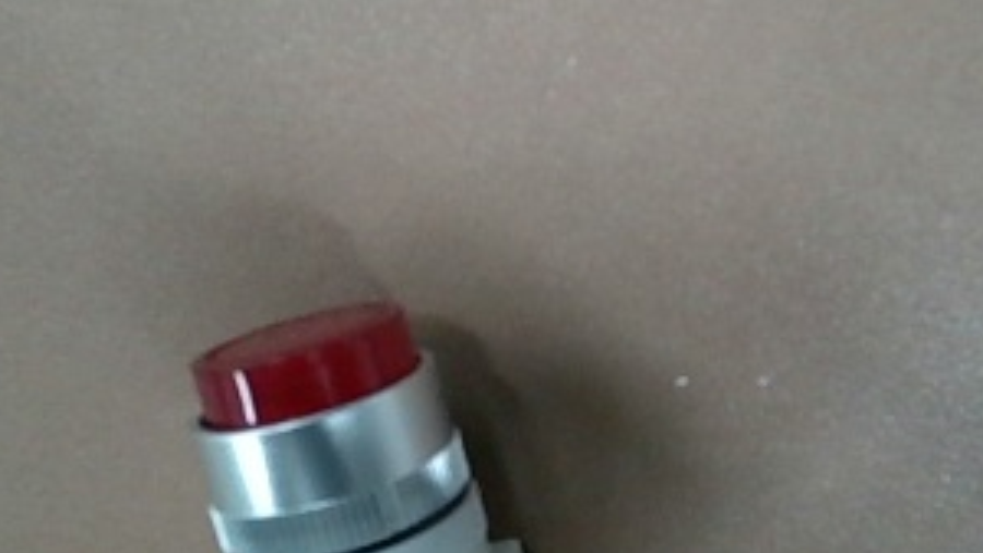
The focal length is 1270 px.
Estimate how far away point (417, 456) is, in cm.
12.9
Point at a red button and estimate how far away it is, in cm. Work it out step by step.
Pixel: (312, 364)
Opposite edges: (200, 394), (412, 337)
Apparent size = sqrt((412 - 200)**2 + (394 - 337)**2) = 220 px
Real size ~ 2.2 cm
Distance = focal length * real size / apparent size = 1270 * 2.2 / 220 = 12.7 cm
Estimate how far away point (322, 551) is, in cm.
12.6
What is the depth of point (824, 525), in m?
0.157
